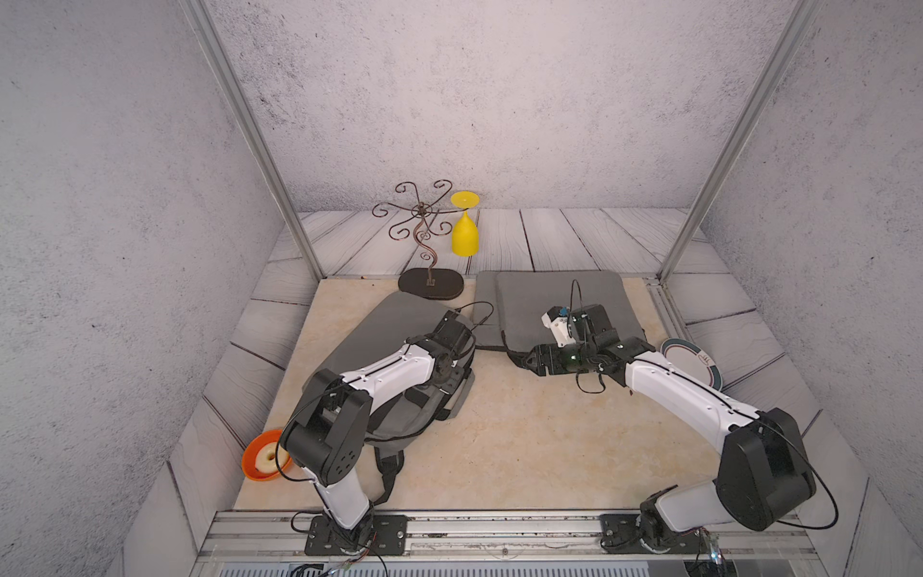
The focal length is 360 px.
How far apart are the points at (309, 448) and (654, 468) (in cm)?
75.6
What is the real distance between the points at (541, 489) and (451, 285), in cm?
65.3
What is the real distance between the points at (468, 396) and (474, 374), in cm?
6.8
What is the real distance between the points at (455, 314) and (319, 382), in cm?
57.2
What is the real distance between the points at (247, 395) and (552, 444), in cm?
74.2
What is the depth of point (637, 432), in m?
0.888
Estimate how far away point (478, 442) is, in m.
0.876
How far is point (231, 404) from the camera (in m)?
0.816
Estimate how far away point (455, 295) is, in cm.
117.0
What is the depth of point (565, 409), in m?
0.932
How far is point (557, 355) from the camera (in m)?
0.763
